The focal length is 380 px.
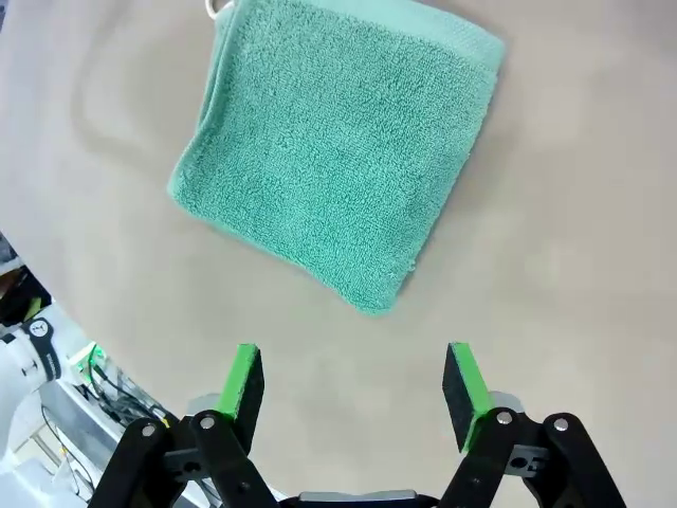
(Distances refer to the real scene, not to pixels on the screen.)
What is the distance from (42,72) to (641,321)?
62.2 centimetres

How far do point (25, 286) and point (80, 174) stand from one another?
1732 millimetres

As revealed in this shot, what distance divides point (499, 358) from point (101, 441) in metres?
0.94

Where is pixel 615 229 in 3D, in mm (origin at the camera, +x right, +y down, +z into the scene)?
(165, -20, 190)

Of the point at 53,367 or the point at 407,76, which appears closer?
the point at 407,76

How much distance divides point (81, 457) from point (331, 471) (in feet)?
3.39

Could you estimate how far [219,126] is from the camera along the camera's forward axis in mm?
227

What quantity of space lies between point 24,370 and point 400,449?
0.62 meters

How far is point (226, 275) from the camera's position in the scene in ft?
0.98

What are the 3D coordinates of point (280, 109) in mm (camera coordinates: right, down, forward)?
(-36, -91, 215)

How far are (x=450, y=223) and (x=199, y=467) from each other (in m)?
0.19

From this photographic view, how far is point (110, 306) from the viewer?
38.1 centimetres

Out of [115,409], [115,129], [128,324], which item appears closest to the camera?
[115,129]

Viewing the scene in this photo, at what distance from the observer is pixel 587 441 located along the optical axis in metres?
0.08

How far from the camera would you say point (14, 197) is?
41.0 cm

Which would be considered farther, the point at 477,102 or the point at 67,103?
the point at 67,103

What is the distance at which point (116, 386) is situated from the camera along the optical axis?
647 mm

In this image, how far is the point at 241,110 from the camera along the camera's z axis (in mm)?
223

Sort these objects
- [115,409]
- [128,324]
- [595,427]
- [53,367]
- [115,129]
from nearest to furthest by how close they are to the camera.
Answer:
[595,427] < [115,129] < [128,324] < [53,367] < [115,409]

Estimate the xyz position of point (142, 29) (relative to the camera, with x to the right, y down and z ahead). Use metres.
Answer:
(-0.168, -0.197, 0.251)

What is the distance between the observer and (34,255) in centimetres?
42.7

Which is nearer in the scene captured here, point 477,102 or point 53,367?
point 477,102

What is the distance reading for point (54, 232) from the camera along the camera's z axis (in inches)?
15.17
